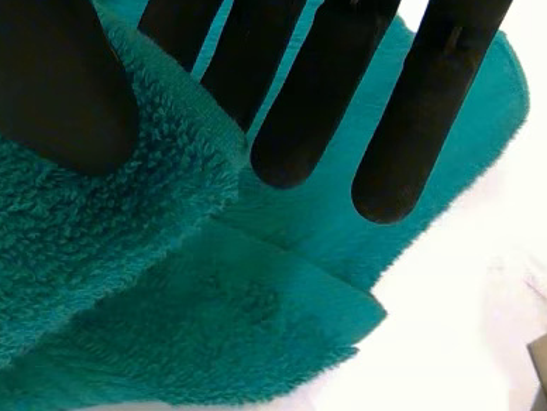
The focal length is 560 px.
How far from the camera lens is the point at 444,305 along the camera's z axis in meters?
0.265

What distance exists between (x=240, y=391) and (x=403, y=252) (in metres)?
0.109

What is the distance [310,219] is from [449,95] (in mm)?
123

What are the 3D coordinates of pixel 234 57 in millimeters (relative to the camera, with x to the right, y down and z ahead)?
(-10, -36, 135)

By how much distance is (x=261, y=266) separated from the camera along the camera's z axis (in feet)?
0.716

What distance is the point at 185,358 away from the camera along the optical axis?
0.190 metres

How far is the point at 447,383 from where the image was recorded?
0.246 metres

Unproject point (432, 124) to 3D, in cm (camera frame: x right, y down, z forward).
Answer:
(3.4, -1.7, 12.5)

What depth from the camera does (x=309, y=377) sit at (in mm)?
212

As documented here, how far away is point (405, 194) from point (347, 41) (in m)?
0.038

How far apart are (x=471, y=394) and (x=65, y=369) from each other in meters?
0.173

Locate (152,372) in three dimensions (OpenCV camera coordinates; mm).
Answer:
(-40, 56, 183)

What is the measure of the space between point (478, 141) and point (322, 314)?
6.48 inches

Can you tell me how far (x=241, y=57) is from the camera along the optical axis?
135mm

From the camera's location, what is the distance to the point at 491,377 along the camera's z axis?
25.9cm

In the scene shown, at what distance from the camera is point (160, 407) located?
183 mm

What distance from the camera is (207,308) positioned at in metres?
0.202
